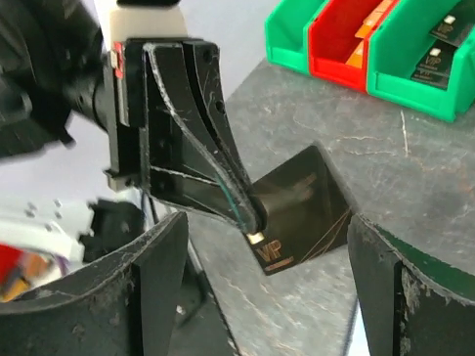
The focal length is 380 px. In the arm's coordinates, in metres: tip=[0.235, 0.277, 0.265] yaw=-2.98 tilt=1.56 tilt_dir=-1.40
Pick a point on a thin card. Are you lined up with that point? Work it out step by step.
Thin card: at (459, 22)
Going straight down, the gripper lands at: (439, 352)
Gap right in the picture ~ 0.129 m
Gap up in the picture ~ 0.336 m
Picture right, in the arm's axes = (cos(yaw), sin(yaw)) = (cos(-2.98), sin(-2.98)) = (-0.987, -0.161)
Picture up, in the arm's axes = (-sin(yaw), cos(yaw)) = (0.161, -0.987)
Move = gap right * picture right + gap up * picture up = 0.129 * (-0.987, -0.161) + 0.336 * (0.161, -0.987) = (-0.073, -0.352) m
New position = tip + move = (0.235, 0.277) + (-0.073, -0.352) = (0.162, -0.075) m
Distance to move = sqrt((-0.073)**2 + (-0.352)**2) = 0.359 m
Lined up (within 0.02 m)? 0.359 >= 0.02, so no
